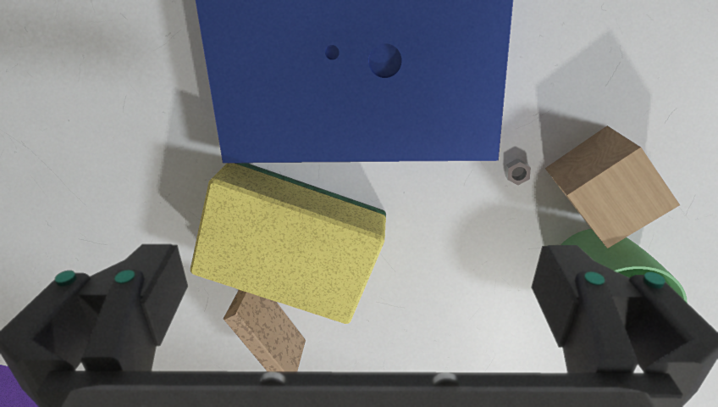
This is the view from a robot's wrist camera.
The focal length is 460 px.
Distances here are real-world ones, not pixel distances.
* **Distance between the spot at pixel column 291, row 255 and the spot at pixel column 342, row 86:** 102 millimetres
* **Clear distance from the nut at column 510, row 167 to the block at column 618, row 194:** 10 millimetres
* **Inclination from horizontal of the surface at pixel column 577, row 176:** 90 deg
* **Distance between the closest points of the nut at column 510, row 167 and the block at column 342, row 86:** 14 millimetres
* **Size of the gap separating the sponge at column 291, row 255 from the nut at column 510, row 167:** 77 millimetres
